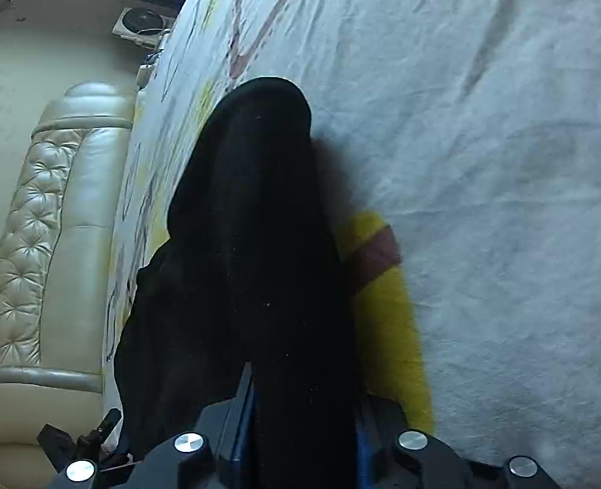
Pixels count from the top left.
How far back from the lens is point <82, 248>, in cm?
Somewhere near 127.0 cm.
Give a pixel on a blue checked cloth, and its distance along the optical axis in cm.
This image doesn't seem to have a blue checked cloth in it.
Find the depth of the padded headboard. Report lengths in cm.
Somewhere near 124.7 cm.
